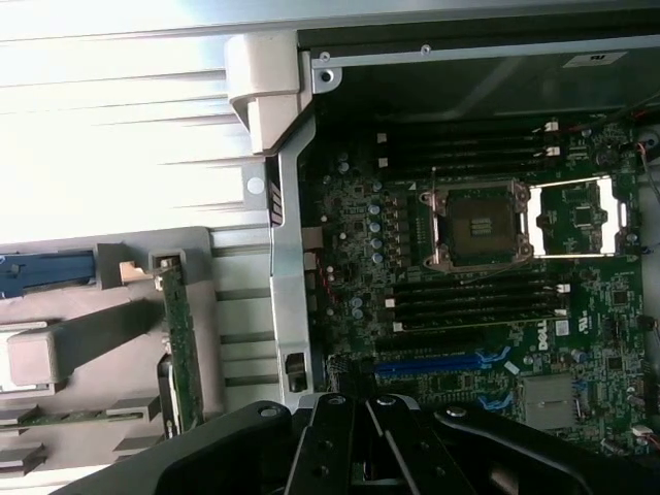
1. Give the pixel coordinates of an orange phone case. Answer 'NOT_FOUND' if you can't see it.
NOT_FOUND
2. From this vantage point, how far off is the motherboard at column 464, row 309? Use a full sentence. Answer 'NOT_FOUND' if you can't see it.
In camera coordinates, the motherboard at column 464, row 309 has a depth of 0.348 metres.
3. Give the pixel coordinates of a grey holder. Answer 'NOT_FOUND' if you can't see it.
column 98, row 340
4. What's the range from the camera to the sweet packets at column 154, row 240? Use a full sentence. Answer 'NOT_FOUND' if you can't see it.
NOT_FOUND
